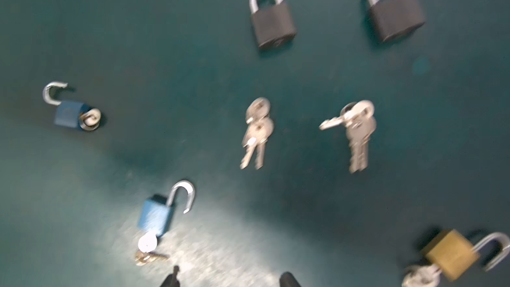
With pixel columns counted from the left edge, is the black padlock located at (x=398, y=17)'s column minus the centre column negative or positive?
positive
Should I tell a person facing the camera to turn to their left from the blue padlock located at (x=76, y=114) to find the black padlock located at (x=398, y=17)?
yes
If y grows downward from the top of the photo, does the black padlock located at (x=398, y=17) have a smaller y than the blue padlock located at (x=76, y=114)?
yes
